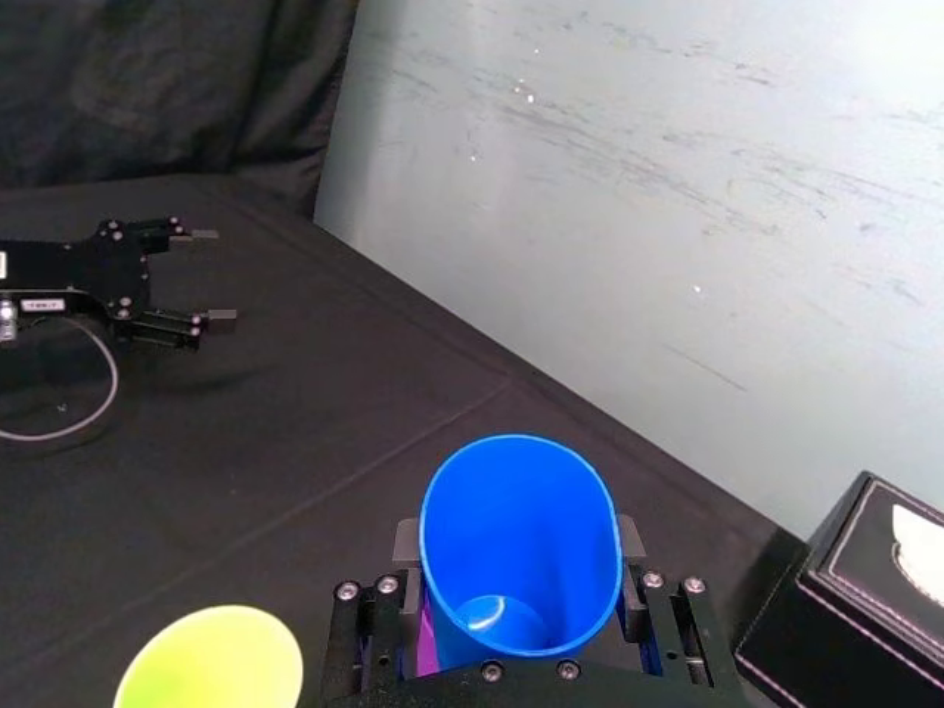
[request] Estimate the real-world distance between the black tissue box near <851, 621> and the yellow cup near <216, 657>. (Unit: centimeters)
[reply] 30.3
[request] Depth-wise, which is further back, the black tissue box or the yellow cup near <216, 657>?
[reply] black tissue box
